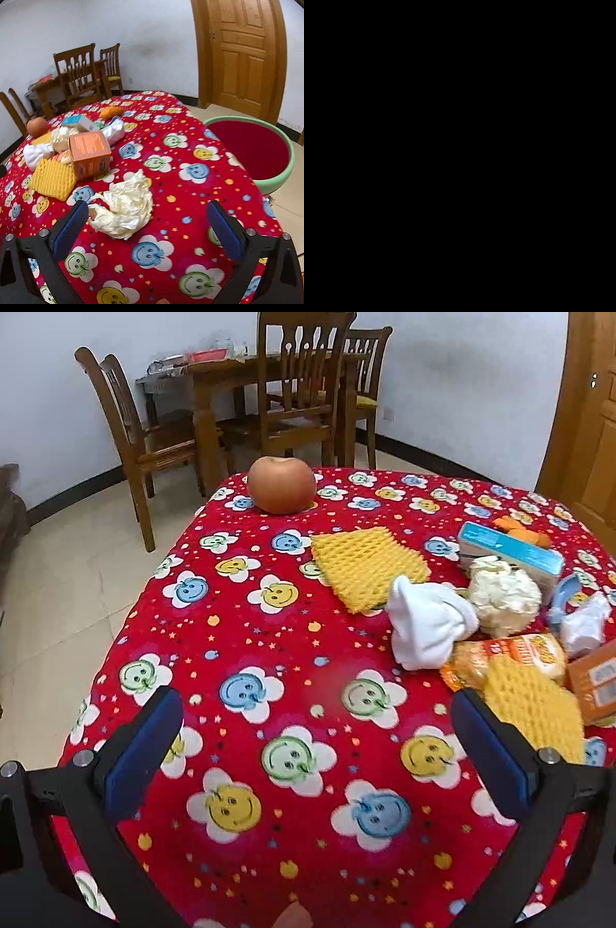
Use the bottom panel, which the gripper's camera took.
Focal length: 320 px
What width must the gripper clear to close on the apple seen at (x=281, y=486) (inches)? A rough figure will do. 3 in.
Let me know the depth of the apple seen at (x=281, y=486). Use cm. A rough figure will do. 32 cm.
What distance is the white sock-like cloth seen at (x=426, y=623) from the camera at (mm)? 166 mm.
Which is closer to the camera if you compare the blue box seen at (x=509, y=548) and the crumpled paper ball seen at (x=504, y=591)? The crumpled paper ball.
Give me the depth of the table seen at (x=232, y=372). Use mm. 884 mm.
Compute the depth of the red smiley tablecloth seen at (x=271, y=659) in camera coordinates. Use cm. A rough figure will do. 20 cm.
